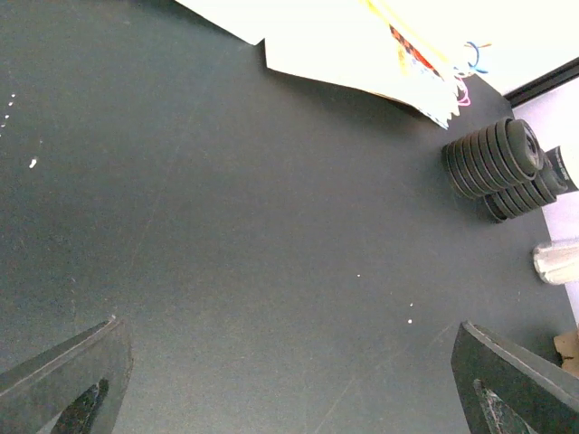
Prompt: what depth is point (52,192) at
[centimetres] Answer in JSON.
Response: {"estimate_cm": 19.5}

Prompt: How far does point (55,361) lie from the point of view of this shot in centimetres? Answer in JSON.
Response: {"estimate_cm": 6.8}

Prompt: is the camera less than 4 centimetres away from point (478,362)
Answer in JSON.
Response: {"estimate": false}

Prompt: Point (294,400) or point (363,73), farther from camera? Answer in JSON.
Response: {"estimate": "point (363,73)"}

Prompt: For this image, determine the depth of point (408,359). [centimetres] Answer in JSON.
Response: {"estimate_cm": 33.4}

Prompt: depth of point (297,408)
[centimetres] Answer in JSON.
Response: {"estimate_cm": 24.8}

